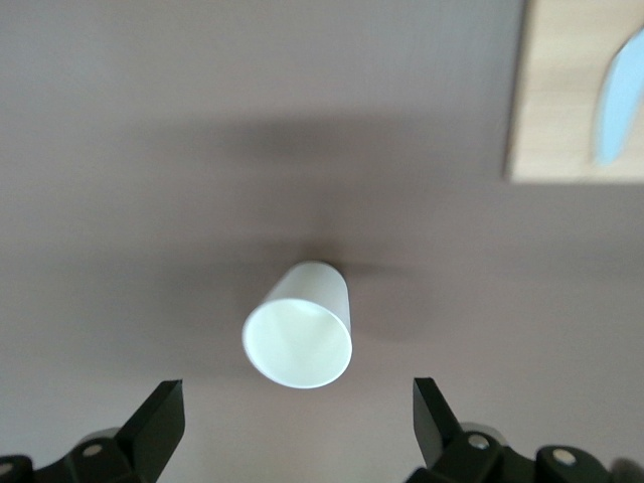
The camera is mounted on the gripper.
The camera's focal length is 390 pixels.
(1) What depth would a depth sensor at the camera report for the point at x=571, y=251? Measure in mm.
Solution: Approx. 298 millimetres.
(2) What depth would a depth sensor at the camera report for the point at x=543, y=453? Measure in mm.
Solution: Approx. 98 millimetres.
(3) What depth would a depth sensor at the camera report for the point at x=611, y=60? Measure in mm.
Solution: Approx. 241 millimetres.
(4) What depth would a depth sensor at the camera report for the point at x=224, y=467? Measure in mm.
Solution: Approx. 447 millimetres.
(5) What depth would a depth sensor at the camera report for the point at x=284, y=356? Measure in mm.
Solution: Approx. 294 millimetres.
(6) What depth would a depth sensor at the camera report for the point at x=542, y=361? Measure in mm.
Solution: Approx. 339 millimetres.
(7) Estimate the distance from the camera to the point at x=88, y=26. Measure in mm.
Solution: Approx. 281 millimetres.
(8) Tell me the distance between the point at x=224, y=467 and the point at x=542, y=361. Measure in mm.
Solution: Approx. 360 millimetres.
